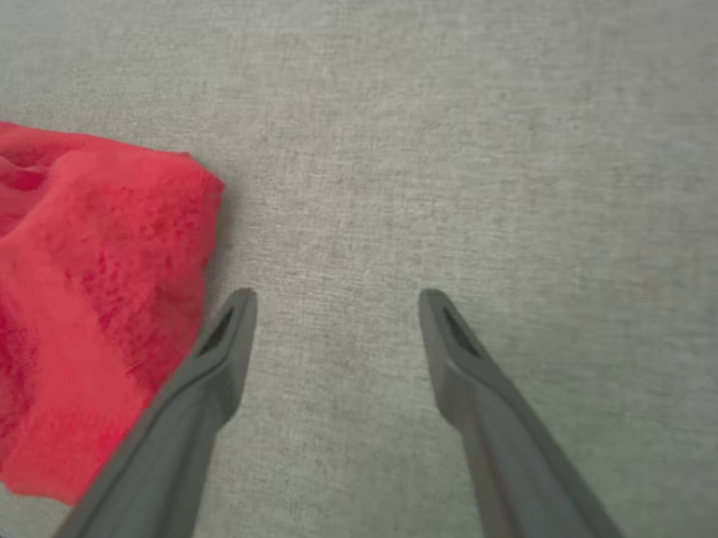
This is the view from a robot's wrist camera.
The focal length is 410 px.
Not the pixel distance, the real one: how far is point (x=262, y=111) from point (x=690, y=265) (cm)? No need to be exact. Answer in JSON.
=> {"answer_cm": 16}
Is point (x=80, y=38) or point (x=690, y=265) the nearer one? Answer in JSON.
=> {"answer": "point (x=690, y=265)"}
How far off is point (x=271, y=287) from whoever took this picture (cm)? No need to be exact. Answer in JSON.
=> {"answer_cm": 15}
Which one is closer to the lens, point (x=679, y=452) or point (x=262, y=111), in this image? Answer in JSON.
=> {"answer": "point (x=679, y=452)"}
